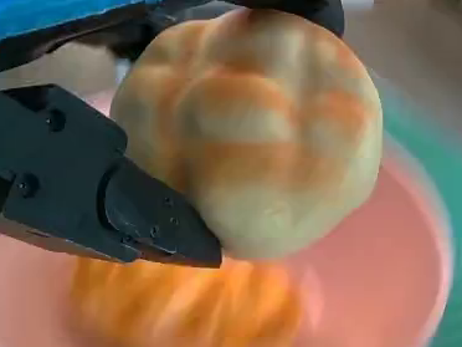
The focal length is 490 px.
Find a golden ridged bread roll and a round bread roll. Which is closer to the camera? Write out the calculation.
Golden ridged bread roll: at (212, 330), depth: about 19.5 cm
Round bread roll: at (289, 161), depth: about 11.3 cm
Comparison: 11.3 < 19.5
Answer: round bread roll
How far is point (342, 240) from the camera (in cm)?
25.1
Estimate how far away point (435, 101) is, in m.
1.932
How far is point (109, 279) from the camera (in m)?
0.206
